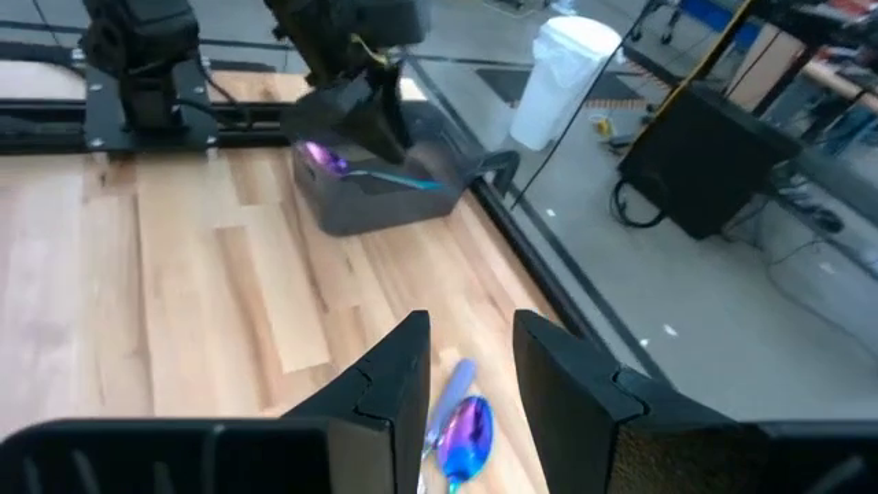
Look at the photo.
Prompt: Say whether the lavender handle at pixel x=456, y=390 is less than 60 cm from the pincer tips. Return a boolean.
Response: True

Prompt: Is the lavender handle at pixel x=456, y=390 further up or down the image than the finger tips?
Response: Down

